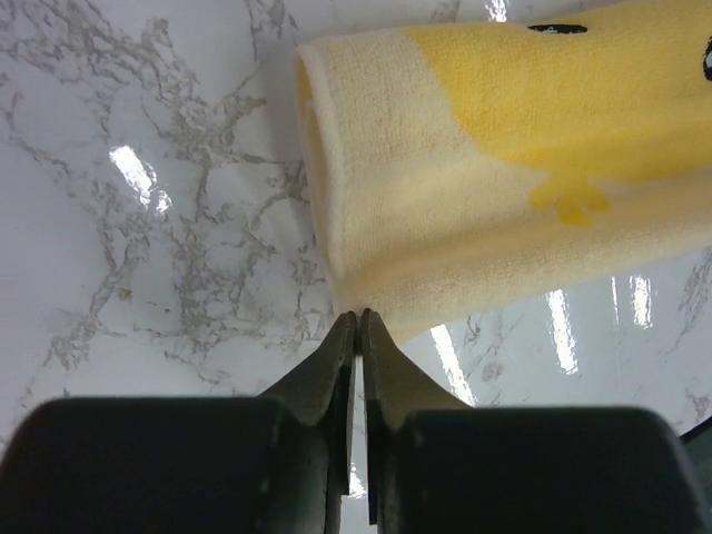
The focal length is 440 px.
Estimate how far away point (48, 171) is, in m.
0.133
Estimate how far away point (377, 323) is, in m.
0.135
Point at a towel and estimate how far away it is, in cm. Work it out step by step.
Position in the image: (495, 164)
Edges: (500, 24), (531, 295)
Size in the image = sqrt((531 - 500)^2 + (295 - 24)^2) = 273 px
Actual size ≈ 9.5 cm
Depth = focal length * actual size / size in the image = 440 * 9.5 / 273 = 15.3 cm
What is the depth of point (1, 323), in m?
0.146
